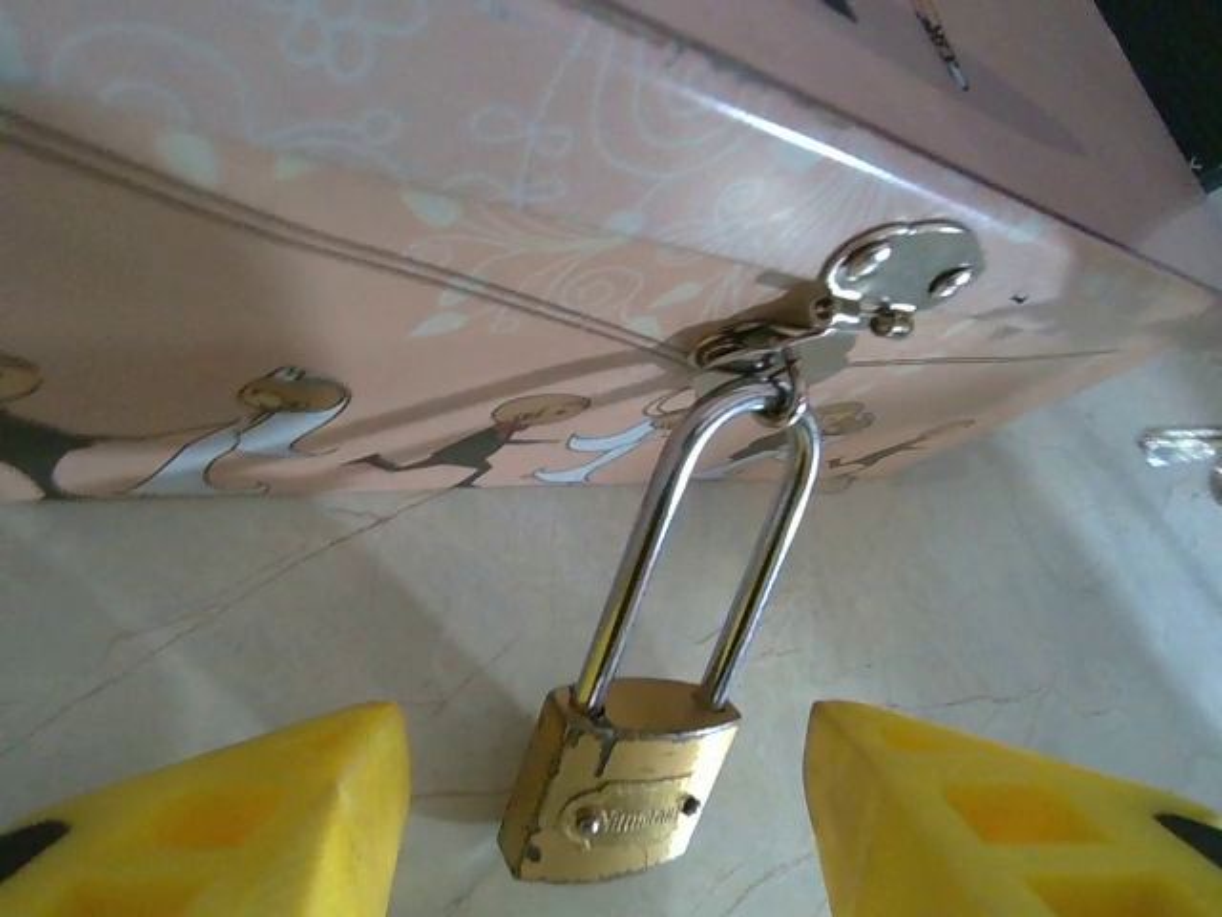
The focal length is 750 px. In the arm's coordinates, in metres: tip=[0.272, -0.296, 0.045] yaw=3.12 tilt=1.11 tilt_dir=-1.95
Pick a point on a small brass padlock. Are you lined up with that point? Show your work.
Small brass padlock: pixel (615, 789)
Spot straight below the gripper: (590, 749)
Error right in the image ~ 0.006 m
Error up in the image ~ -0.004 m
Image right, in the arm's axes = (cos(yaw), sin(yaw)) = (cos(3.12), sin(3.12)) = (-1.000, 0.022)
Image up, in the arm's axes = (-sin(yaw), cos(yaw)) = (-0.022, -1.000)
Move = error right * image right + error up * image up = 0.006 * (-1.000, 0.022) + (-0.004) * (-0.022, -1.000) = (-0.006, 0.004) m
Target = tip + move = (0.272, -0.296) + (-0.006, 0.004) = (0.266, -0.292) m
Length of the move = sqrt((-0.006)**2 + 0.004**2) = 0.007 m
Lined up (within 0.02 m)? 0.007 < 0.02, so yes
